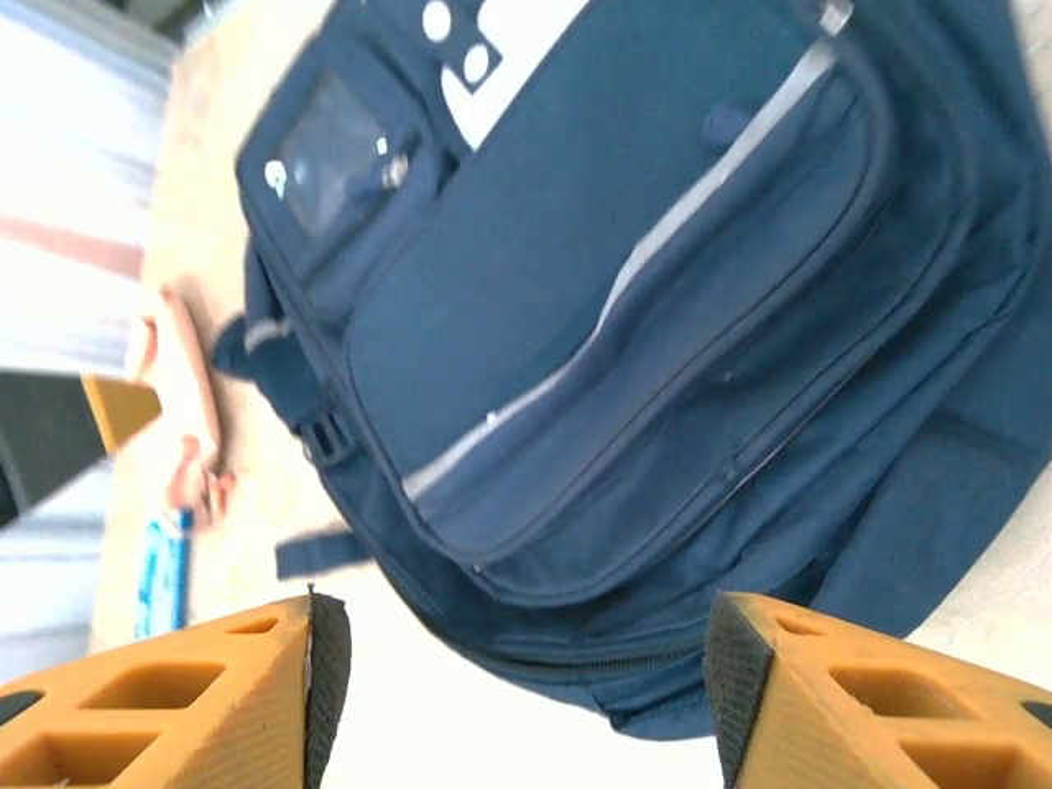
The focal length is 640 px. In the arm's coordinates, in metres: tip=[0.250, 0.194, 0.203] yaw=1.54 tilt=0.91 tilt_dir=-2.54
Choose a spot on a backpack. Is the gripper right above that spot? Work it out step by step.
Backpack: at (618, 349)
Spot straight below the gripper: (792, 587)
Offset right in the picture ~ -0.039 m
Offset up in the picture ~ 0.076 m
Picture right, in the arm's axes = (cos(yaw), sin(yaw)) = (cos(1.54), sin(1.54)) = (0.031, 1.000)
Picture up, in the arm's axes = (-sin(yaw), cos(yaw)) = (-1.000, 0.031)
Move = offset right * picture right + offset up * picture up = -0.039 * (0.031, 1.000) + 0.076 * (-1.000, 0.031) = (-0.077, -0.037) m
New position = tip + move = (0.250, 0.194) + (-0.077, -0.037) = (0.173, 0.157) m
Distance to move = sqrt((-0.077)**2 + (-0.037)**2) = 0.085 m
Lined up (within 0.02 m)? 0.085 >= 0.02, so no
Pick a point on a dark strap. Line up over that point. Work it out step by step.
Dark strap: at (313, 554)
Spot straight below the gripper: (792, 587)
Offset right in the picture ~ -0.322 m
Offset up in the picture ~ 0.009 m
Picture right, in the arm's axes = (cos(yaw), sin(yaw)) = (cos(1.54), sin(1.54)) = (0.031, 1.000)
Picture up, in the arm's axes = (-sin(yaw), cos(yaw)) = (-1.000, 0.031)
Move = offset right * picture right + offset up * picture up = -0.322 * (0.031, 1.000) + 0.009 * (-1.000, 0.031) = (-0.019, -0.322) m
New position = tip + move = (0.250, 0.194) + (-0.019, -0.322) = (0.231, -0.128) m
Distance to move = sqrt((-0.019)**2 + (-0.322)**2) = 0.323 m
Lined up before the move (within 0.02 m)? 0.323 >= 0.02, so no
